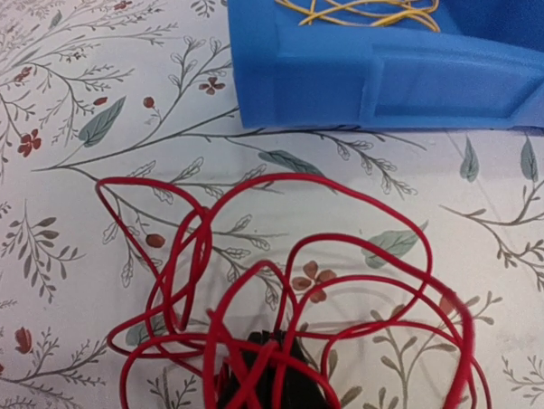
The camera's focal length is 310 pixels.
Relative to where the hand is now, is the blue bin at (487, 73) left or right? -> right
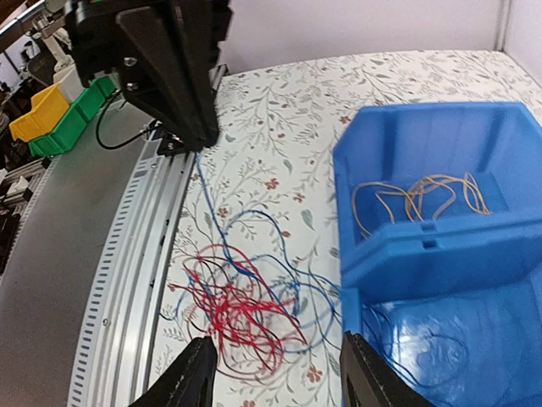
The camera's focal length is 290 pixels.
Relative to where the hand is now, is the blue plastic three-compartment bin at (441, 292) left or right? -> right
